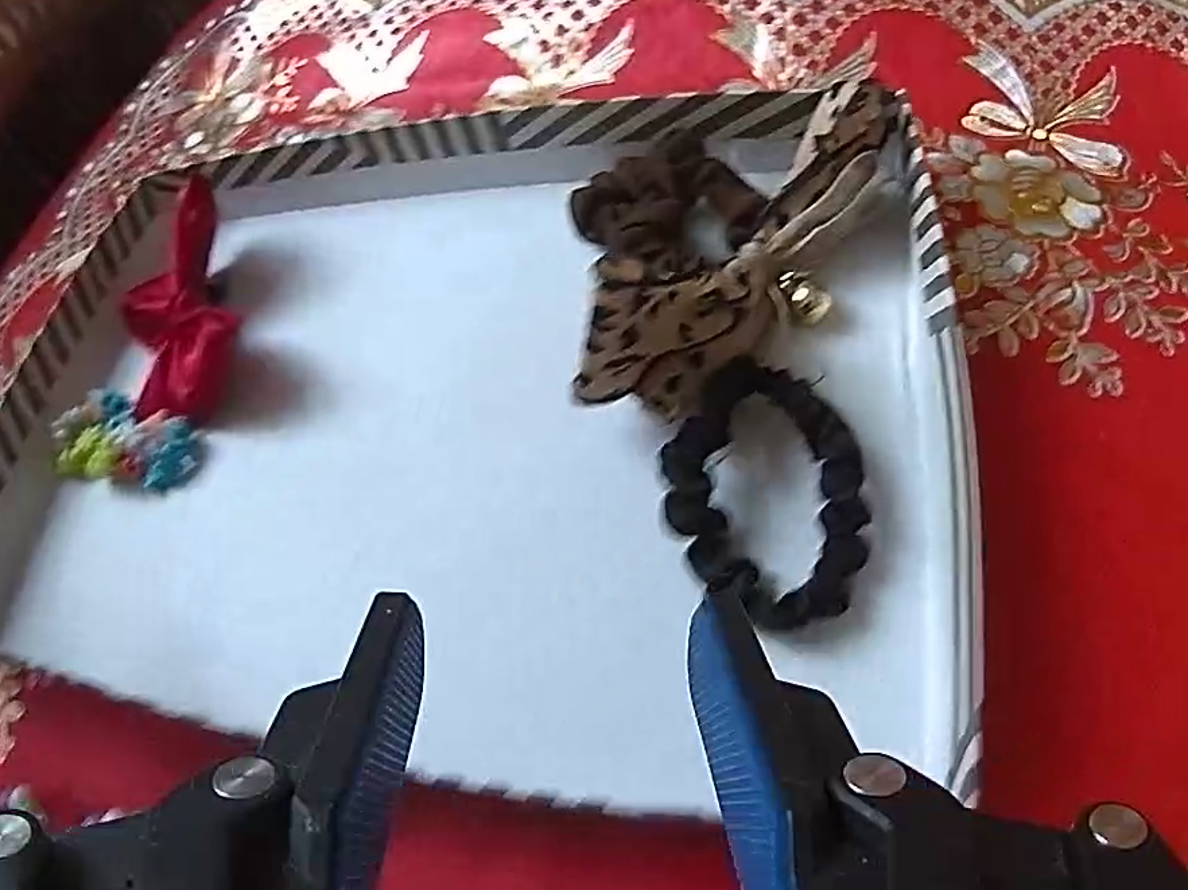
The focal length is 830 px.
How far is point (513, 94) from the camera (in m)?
0.365
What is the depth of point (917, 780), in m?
0.075
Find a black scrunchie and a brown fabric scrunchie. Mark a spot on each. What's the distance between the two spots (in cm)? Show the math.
Black scrunchie: pixel (687, 508), depth ≈ 20.8 cm
Brown fabric scrunchie: pixel (672, 313), depth ≈ 21.9 cm
Gap in the image plane ≈ 5.1 cm
Depth gap = 21.9 - 20.8 = 1.1 cm
Distance = sqrt(gap in the image plane^2 + depth gap^2) = sqrt(5.1^2 + 1.1^2) = 5.2 cm
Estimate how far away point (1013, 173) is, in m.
0.264
